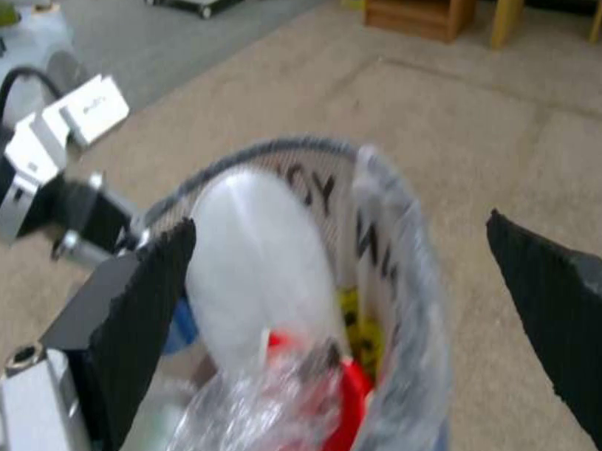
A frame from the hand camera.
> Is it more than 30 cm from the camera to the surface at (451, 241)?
Yes.
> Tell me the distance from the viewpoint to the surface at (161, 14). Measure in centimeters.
Approx. 212.8 cm.
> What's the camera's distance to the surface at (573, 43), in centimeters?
Approx. 130.0 cm.
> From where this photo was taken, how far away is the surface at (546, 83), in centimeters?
Approx. 115.3 cm.
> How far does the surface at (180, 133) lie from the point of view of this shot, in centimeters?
Approx. 121.3 cm.
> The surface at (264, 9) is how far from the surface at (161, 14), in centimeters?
Approx. 63.0 cm.
